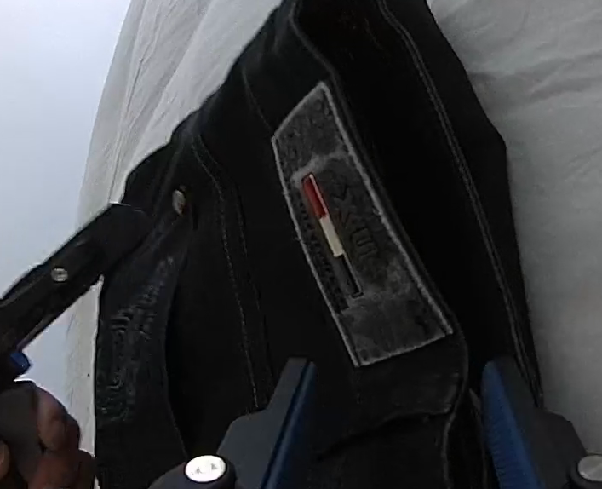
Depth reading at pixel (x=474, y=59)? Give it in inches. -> 6.8 inches
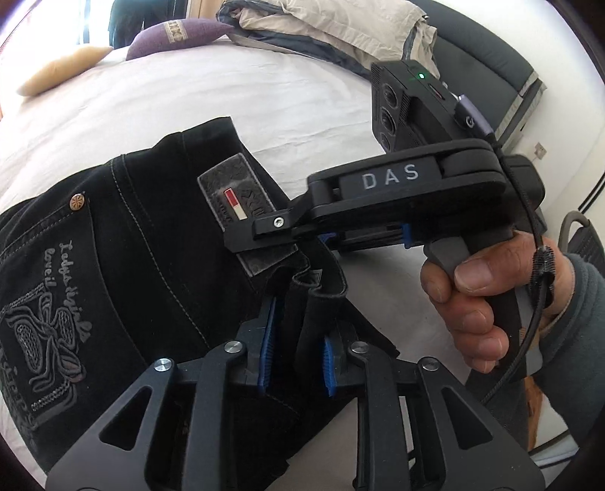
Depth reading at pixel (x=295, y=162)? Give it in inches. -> 10.0 inches
